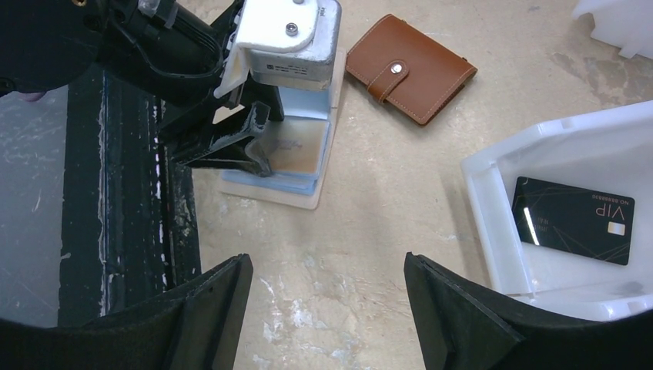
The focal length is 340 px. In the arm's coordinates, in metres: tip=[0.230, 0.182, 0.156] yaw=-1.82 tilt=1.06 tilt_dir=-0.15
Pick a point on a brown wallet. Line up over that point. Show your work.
Brown wallet: pixel (413, 73)
Where the gripper would land: (359, 259)
Gap right in the image ≈ 0.054 m
Gap up in the image ≈ 0.163 m
Image right, in the arm's axes = (cos(yaw), sin(yaw)) = (cos(-1.82), sin(-1.82)) = (-0.247, -0.969)
Image up, in the arm's axes = (-sin(yaw), cos(yaw)) = (0.969, -0.247)
Move = gap right · image right + gap up · image up = 0.054 · (-0.247, -0.969) + 0.163 · (0.969, -0.247) = (0.145, -0.093) m
Goal = tip + move = (0.230, 0.182) + (0.145, -0.093) = (0.375, 0.089) m
Distance to move = √(0.145² + (-0.093)²) = 0.172 m
Lined up to begin with (within 0.02 m)? 0.172 ≥ 0.02, so no
